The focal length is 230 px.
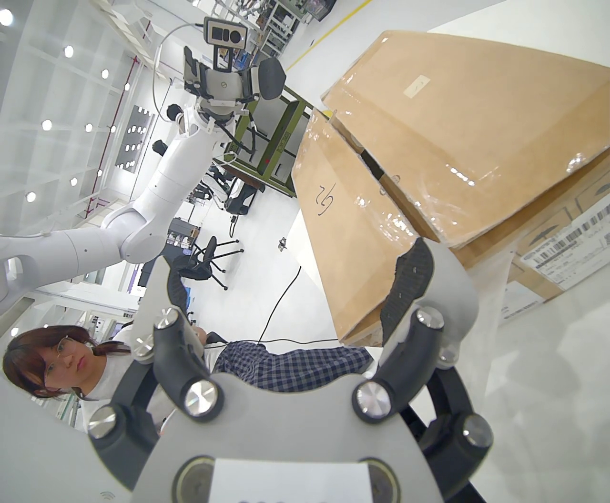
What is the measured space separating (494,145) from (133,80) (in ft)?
22.91

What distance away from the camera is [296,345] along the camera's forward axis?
152.1cm

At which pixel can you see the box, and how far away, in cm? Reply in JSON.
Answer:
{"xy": [429, 119], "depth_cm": 16.7}

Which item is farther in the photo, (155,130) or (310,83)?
(155,130)

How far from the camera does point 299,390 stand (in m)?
0.58

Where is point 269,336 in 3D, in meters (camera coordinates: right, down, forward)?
(-0.232, 0.756, 1.852)

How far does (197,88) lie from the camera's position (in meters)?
0.33

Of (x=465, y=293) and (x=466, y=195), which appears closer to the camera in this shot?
(x=465, y=293)

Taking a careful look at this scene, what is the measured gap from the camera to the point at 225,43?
0.35m

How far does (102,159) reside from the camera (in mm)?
4959

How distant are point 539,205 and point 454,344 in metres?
0.10

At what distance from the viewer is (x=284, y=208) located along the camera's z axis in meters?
2.42

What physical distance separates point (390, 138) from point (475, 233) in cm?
11.2

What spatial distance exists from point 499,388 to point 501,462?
0.07m

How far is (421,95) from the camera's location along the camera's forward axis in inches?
7.15

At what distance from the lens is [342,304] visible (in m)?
0.19

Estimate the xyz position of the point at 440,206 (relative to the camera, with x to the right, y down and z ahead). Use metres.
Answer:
(0.090, -0.023, 0.141)

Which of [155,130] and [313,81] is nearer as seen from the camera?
[313,81]
